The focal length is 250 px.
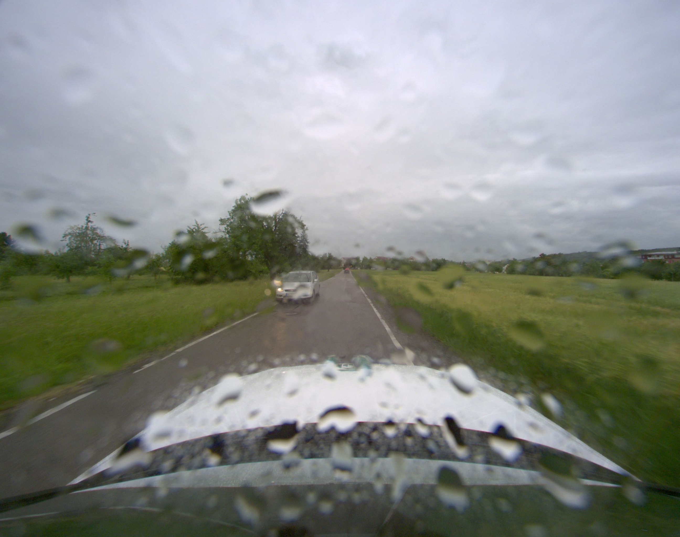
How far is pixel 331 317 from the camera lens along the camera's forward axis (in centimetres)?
805

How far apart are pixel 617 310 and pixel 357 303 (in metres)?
8.61

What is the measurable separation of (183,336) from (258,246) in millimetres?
18278

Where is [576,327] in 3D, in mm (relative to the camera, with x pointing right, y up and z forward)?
(3886, -1008, 4271)

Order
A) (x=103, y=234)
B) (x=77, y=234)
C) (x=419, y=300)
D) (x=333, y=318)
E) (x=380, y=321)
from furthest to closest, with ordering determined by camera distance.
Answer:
(x=103, y=234) → (x=77, y=234) → (x=419, y=300) → (x=333, y=318) → (x=380, y=321)

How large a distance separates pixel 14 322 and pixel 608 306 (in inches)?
643

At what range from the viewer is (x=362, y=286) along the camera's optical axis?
23.5 meters

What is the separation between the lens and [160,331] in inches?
247

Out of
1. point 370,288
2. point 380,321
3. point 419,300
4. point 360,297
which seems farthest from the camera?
point 370,288

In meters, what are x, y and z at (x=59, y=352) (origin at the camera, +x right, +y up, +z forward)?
(-5.39, -1.59, 4.80)

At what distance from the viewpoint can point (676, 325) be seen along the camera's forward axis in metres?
5.47

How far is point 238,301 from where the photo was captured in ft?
29.0

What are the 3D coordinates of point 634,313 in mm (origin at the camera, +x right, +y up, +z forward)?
(8541, -1369, 7508)

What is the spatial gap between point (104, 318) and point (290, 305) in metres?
6.63

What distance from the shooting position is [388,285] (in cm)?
1614

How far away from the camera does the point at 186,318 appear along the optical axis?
6.71m

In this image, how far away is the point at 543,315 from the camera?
5.56 metres

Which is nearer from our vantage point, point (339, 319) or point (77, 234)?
point (339, 319)

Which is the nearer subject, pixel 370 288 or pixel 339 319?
pixel 339 319

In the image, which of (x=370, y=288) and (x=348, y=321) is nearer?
(x=348, y=321)

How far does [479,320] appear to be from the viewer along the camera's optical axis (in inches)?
190

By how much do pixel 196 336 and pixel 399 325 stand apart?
5.10m

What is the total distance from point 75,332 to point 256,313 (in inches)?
210
